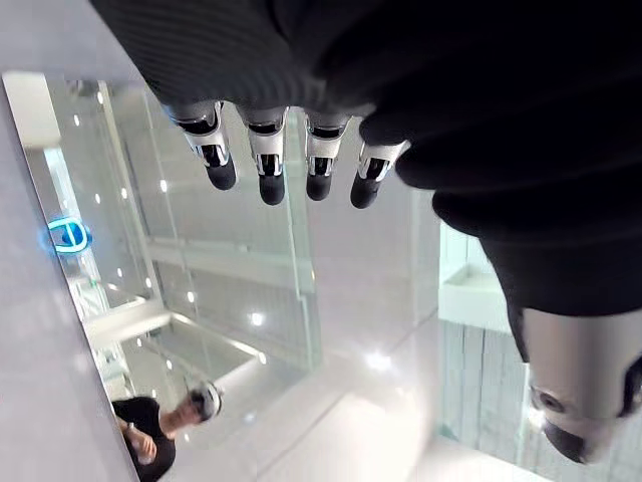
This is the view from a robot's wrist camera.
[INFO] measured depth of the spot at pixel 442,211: 2.8 inches.
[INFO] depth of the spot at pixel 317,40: 1.8 inches.
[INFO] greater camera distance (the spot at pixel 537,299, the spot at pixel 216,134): The spot at pixel 216,134.
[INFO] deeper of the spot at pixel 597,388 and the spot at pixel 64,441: The spot at pixel 64,441.
